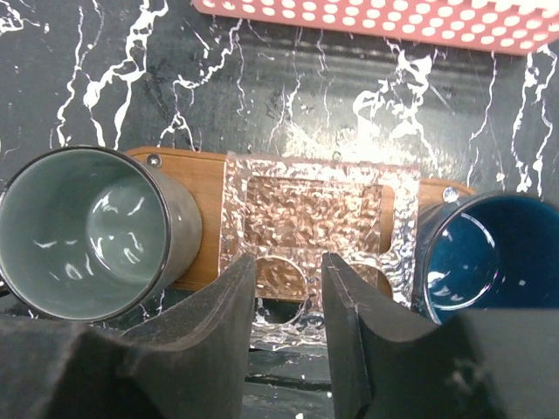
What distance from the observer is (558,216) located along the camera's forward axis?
189 millimetres

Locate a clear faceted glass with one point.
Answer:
(315,214)

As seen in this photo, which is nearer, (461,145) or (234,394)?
(234,394)

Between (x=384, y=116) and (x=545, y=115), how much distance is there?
5.15 inches

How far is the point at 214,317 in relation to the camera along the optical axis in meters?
0.08

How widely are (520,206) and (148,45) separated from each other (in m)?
0.29

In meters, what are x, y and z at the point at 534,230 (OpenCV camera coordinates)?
(0.149, 0.012, 0.214)

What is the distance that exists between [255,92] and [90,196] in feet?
0.47

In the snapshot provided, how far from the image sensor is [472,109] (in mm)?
298

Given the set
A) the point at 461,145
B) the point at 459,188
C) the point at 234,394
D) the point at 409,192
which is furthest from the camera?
the point at 461,145

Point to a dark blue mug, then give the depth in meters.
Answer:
[503, 253], 0.252 meters

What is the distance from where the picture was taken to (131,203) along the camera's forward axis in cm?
27.6

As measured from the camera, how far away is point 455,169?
29.8 cm

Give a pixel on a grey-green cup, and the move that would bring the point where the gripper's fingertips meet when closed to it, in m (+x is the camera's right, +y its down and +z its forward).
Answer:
[88,231], offset (-0.129, -0.004, 0.116)

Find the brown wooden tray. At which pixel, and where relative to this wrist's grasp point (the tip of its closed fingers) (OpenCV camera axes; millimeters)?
(203, 179), offset (-52, -41, 128)

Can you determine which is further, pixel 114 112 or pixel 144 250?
pixel 114 112

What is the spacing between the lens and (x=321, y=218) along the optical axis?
7.65 inches

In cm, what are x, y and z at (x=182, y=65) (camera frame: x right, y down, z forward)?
(-7.7, -11.4, 30.4)

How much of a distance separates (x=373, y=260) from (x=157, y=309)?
0.632ft

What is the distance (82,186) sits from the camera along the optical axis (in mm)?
236

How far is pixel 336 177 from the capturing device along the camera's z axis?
19.5cm
